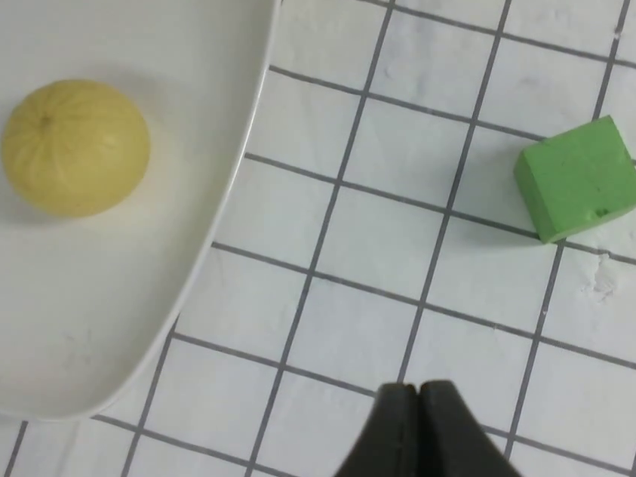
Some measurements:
How far away does the surface at (209, 176) sit from the point where this was shot (cm)? Number only.
29.1
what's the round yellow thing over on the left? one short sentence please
it looks like a yellow fruit, maybe a toy one.
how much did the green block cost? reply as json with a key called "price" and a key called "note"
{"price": null, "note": "can't tell the price from a photo"}
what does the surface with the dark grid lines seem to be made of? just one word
tile
Can you tell how far the plate at (2, 312) is from the camera (cm)? Number only.
29.7
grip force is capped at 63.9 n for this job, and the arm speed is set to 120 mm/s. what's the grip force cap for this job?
63.9 n
what depth is the surface at (259, 113) at
Answer in cm. Number only.
30.2
